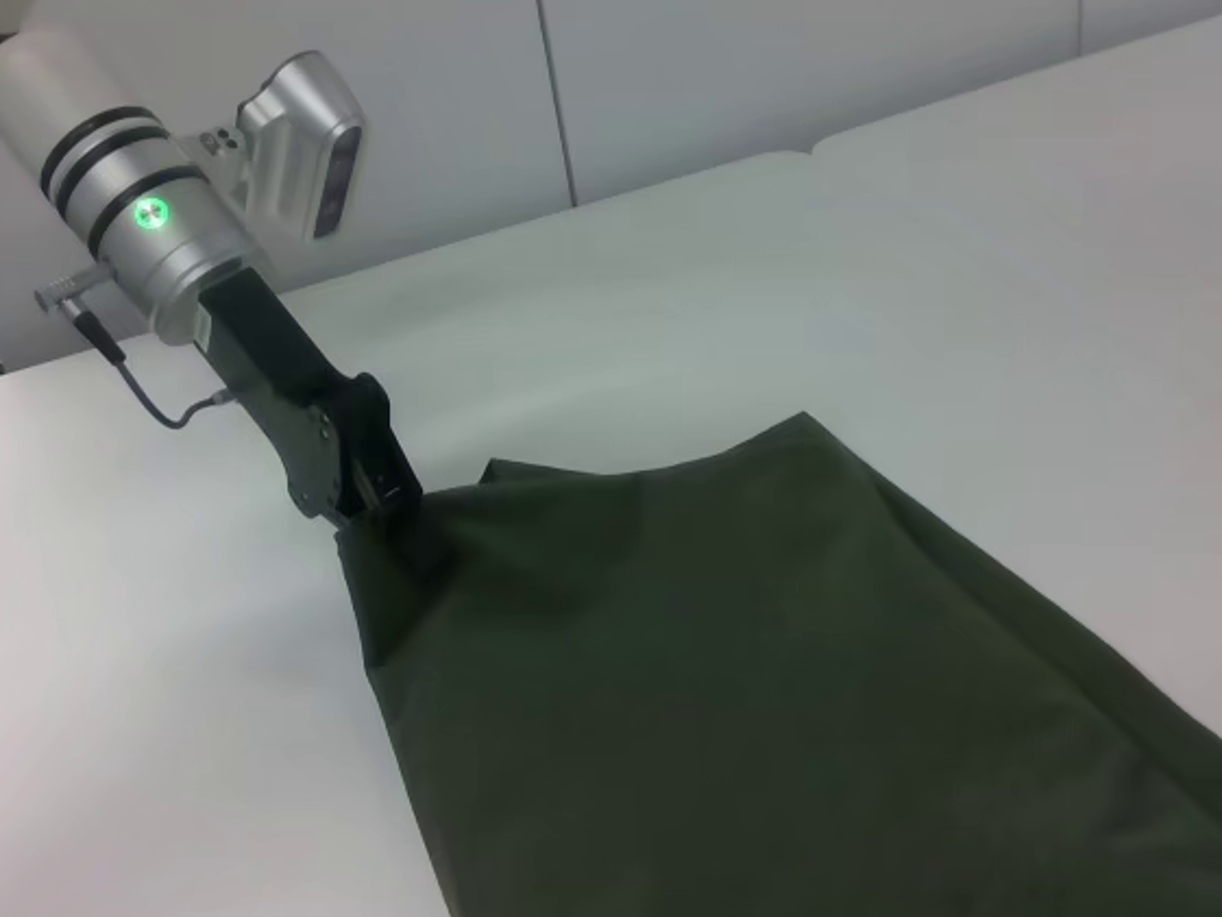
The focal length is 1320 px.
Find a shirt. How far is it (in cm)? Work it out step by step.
Pixel: (767, 687)
Endpoints: (367, 670), (1138, 670)
Span in the image = 1138 - 367 = 771 px
Actual span ≈ 28.1 cm
Depth = focal length · actual span / span in the image = 1320 · 28.1 / 771 = 48.1 cm
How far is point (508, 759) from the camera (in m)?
0.470
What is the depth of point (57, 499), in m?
0.704
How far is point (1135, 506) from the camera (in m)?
0.519
